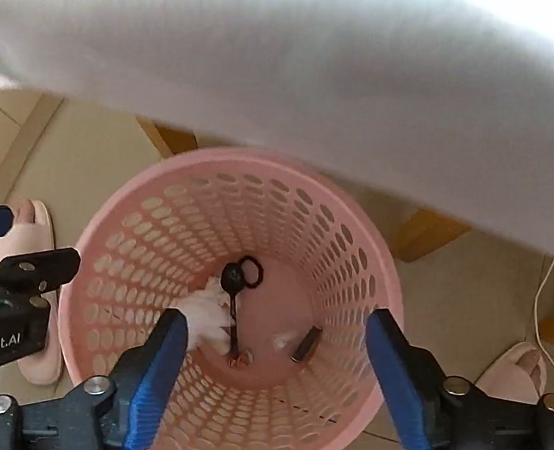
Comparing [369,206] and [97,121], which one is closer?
[369,206]

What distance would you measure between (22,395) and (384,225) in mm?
605

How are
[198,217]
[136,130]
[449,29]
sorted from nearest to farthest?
[449,29] < [198,217] < [136,130]

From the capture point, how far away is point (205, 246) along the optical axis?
38.7 centimetres

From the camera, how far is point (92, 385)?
7.3 centimetres

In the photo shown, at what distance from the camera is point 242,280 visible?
1.392 feet

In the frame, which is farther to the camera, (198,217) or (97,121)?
(97,121)

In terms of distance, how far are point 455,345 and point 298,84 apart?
0.462 meters

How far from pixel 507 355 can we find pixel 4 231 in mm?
543

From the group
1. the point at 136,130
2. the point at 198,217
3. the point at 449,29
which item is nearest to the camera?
the point at 449,29

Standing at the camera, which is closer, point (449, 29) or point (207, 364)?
point (449, 29)

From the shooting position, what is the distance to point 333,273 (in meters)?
0.335

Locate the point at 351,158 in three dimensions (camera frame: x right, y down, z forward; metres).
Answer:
(0.010, -0.009, 0.046)

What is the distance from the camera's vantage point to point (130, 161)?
49.3 centimetres

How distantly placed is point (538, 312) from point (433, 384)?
0.473 metres

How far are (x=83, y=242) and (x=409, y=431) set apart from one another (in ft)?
0.802

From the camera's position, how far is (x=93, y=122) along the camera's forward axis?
0.515 meters

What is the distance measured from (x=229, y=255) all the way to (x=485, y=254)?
0.343m

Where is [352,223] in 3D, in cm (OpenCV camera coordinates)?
(5.2, -0.1, 24.6)

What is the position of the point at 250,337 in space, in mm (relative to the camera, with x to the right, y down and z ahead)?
(-32, 137, 421)

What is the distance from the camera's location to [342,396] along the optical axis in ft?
0.803

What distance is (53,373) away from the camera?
1.320 feet

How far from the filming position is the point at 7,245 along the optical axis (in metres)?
0.401
